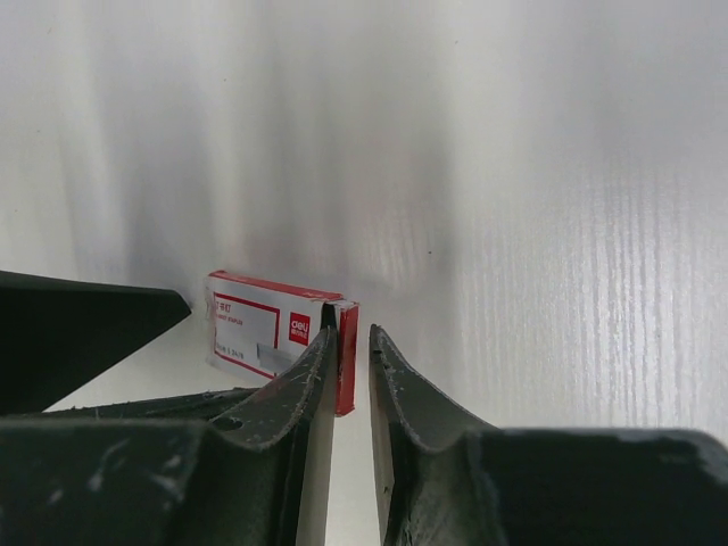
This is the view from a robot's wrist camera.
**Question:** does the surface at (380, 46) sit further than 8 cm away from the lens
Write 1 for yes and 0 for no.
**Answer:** 1

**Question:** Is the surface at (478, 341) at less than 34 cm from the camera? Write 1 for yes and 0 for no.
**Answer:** 1

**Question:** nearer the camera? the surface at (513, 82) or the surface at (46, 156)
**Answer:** Looks like the surface at (513, 82).

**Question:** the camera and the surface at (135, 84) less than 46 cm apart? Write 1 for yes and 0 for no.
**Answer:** 1

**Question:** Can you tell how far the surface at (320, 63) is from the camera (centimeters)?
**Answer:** 17.0 cm from the camera.

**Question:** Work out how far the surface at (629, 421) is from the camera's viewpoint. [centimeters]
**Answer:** 15.2 cm, roughly.

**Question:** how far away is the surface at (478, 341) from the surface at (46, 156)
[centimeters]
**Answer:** 21.9 cm or so.

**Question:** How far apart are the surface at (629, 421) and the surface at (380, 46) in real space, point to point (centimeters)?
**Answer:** It's about 16.0 cm.

